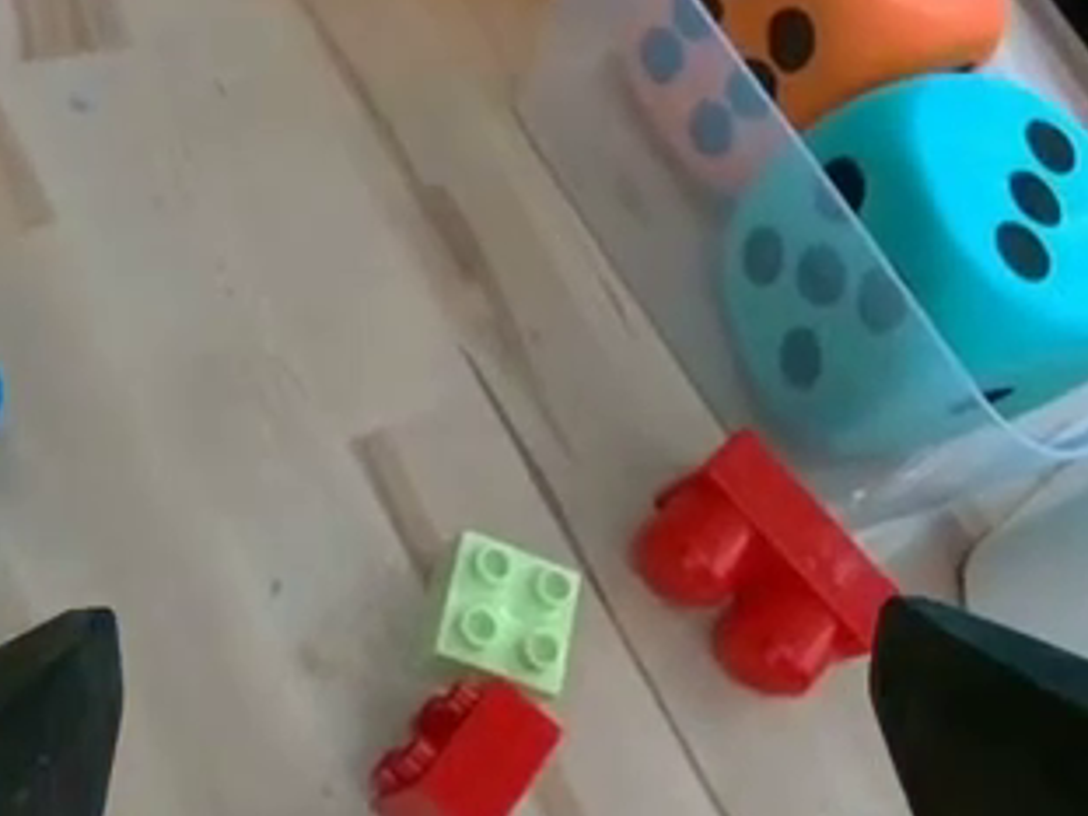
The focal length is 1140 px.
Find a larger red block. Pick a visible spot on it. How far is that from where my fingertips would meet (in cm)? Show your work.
Where the fingertips would meet: pixel (531, 668), depth ≈ 10.9 cm
Larger red block: pixel (746, 548), depth ≈ 28.9 cm
Forward = object depth - fingertip depth = 28.9 - 10.9 = 18.0 cm
Right of the fingertips ≈ 7.2 cm
Down from the fingertips ≈ 0.0 cm
Distance = √(forward² + right² + down²) = √(18.0² + 7.2² + 0.0²) = 19.4 cm
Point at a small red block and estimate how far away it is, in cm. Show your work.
Location: (449, 779)
Opposite edges: (414, 728), (513, 805)
Apparent size = √((513 - 414)² + (805 - 728)²) = 125 px
Actual size ≈ 2.8 cm
Depth = focal length × actual size / apparent size = 1140 × 2.8 / 125 = 25.5 cm
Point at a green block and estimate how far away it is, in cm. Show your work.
Location: (512, 590)
Opposite edges: (442, 589), (567, 634)
Apparent size = √((567 - 442)² + (634 - 589)²) = 133 px
Actual size ≈ 3.2 cm
Depth = focal length × actual size / apparent size = 1140 × 3.2 / 133 = 27.4 cm
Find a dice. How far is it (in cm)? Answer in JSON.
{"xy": [977, 183], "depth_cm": 28.3}
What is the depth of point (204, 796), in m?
0.245
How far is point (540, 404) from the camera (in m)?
0.316
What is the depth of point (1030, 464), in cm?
28.4
